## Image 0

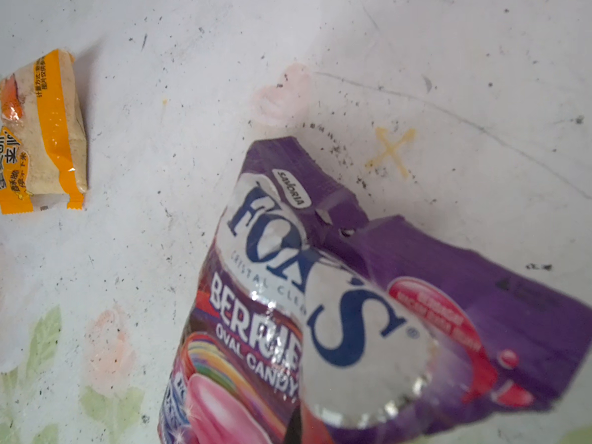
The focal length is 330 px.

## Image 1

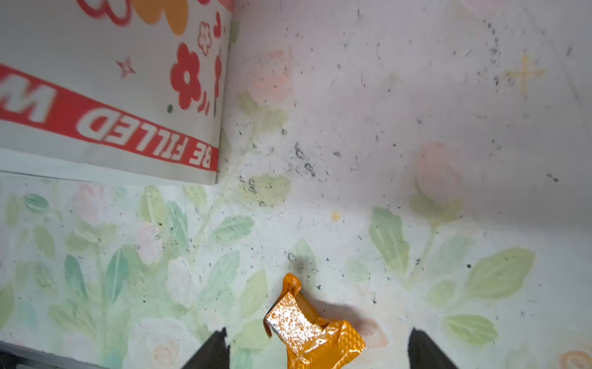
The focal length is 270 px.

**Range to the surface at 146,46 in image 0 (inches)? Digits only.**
9.5

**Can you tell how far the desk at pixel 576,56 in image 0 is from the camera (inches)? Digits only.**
5.0

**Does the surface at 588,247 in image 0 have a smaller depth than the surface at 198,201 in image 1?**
Yep

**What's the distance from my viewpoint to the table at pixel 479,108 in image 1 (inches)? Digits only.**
7.7

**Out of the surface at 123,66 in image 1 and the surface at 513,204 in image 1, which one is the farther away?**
surface at 513,204 in image 1

